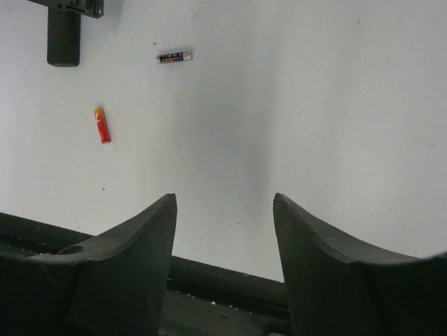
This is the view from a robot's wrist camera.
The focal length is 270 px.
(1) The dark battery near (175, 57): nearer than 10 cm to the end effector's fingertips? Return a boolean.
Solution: False
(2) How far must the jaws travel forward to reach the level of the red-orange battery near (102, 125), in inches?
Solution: 7 in.
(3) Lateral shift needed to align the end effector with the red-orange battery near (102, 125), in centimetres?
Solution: About 15 cm to the left, I think.
